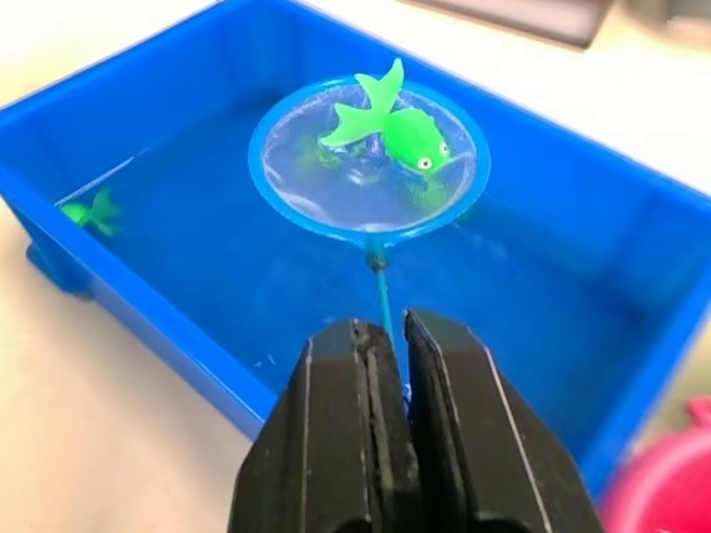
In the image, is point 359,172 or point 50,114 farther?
point 50,114

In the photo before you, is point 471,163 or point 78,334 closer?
point 471,163

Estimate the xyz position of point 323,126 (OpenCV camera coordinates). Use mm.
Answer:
(-11, -50, 209)

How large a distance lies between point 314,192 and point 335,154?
0.066 feet

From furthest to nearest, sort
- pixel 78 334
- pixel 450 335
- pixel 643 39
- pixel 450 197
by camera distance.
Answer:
pixel 643 39 > pixel 78 334 > pixel 450 197 > pixel 450 335

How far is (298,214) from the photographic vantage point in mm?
180

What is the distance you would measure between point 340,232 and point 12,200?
6.33 inches

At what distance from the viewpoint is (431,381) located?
6.8cm

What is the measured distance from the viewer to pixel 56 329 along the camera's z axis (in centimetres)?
27.8

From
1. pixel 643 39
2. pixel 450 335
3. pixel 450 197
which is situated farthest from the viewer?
pixel 643 39

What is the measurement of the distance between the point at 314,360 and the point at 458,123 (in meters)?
0.145

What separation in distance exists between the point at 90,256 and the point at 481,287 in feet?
0.574

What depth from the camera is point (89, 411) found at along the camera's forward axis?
0.255 meters

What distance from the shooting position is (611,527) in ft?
0.508

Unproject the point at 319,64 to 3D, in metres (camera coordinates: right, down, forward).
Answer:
(-0.021, -0.117, 0.341)

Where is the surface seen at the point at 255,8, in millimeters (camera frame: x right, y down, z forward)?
(-57, -148, 338)

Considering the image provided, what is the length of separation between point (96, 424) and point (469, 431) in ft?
0.767

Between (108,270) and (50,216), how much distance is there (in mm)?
42

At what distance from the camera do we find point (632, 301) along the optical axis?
273 millimetres

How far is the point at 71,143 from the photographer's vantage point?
301mm

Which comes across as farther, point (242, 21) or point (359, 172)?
point (242, 21)

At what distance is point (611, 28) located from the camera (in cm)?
46.1

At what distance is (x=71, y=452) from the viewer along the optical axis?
9.59 inches
